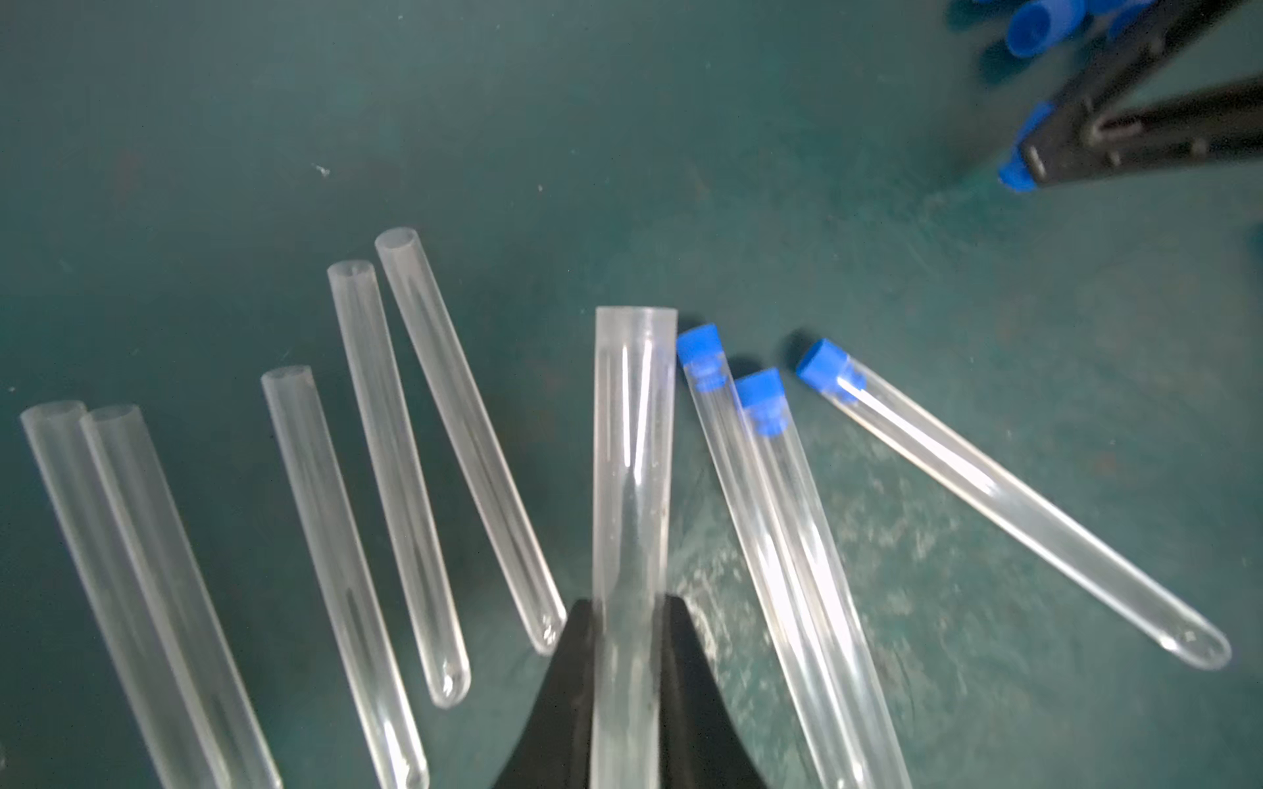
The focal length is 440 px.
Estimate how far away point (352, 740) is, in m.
0.15
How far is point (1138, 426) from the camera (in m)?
0.15
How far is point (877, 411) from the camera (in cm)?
15.7
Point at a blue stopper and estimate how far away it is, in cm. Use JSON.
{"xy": [760, 390], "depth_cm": 15.1}
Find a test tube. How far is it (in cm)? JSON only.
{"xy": [362, 636], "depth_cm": 15.7}
